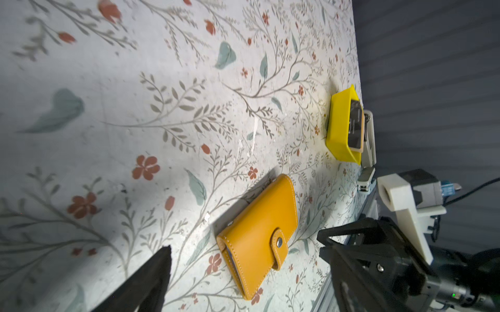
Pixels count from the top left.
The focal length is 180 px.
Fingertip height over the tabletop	66mm
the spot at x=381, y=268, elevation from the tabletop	96mm
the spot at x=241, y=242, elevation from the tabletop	19mm
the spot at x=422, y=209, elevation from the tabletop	132mm
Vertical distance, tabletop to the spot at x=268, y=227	20mm
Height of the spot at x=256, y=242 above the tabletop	19mm
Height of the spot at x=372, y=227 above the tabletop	82mm
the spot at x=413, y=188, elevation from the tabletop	126mm
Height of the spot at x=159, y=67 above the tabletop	0mm
